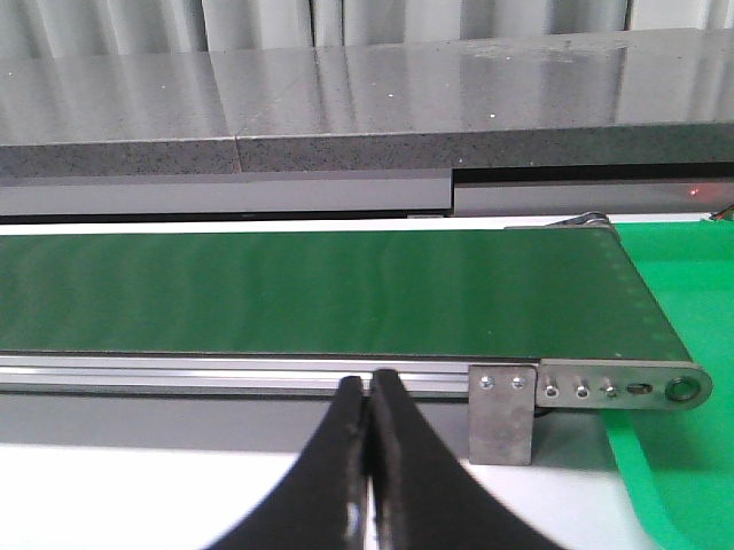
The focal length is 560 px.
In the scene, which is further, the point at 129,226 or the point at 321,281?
the point at 129,226

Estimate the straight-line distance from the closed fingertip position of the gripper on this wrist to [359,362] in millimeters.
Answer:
181

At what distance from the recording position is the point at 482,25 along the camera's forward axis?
112.6cm

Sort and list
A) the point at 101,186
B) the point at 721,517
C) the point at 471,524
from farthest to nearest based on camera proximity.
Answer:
the point at 101,186
the point at 721,517
the point at 471,524

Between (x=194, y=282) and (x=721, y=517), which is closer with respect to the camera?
(x=721, y=517)

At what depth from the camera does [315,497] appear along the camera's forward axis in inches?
2.81

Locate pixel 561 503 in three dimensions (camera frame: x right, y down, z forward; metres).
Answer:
(0.102, 0.124, 0.293)

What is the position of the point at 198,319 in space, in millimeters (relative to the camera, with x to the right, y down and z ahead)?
(-98, 34, 336)

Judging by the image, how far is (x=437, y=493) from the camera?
72 millimetres

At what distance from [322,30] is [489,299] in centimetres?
94.0

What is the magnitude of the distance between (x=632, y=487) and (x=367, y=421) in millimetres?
223

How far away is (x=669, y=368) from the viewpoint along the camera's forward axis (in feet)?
0.896

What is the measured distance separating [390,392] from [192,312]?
0.264 m

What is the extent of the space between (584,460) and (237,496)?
191 mm

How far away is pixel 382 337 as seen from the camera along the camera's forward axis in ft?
1.015

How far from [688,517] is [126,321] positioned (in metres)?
0.319

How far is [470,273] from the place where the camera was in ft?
1.193

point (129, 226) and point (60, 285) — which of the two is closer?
point (60, 285)

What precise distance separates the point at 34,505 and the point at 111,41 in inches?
45.11

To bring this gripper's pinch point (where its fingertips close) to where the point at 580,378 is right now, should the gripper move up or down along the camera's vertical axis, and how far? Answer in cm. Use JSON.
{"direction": "down", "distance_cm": 2.6}

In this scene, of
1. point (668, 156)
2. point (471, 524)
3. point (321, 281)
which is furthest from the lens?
point (668, 156)

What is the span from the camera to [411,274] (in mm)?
367

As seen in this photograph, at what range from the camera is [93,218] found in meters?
0.662

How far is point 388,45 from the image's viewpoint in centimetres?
108.4

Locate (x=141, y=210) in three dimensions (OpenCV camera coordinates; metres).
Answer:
(-0.252, -0.059, 0.646)

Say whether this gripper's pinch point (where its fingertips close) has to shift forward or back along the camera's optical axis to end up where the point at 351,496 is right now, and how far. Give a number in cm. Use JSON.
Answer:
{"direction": "back", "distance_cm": 4.5}

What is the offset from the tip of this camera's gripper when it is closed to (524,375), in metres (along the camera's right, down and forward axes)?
(0.078, 0.025, 0.168)
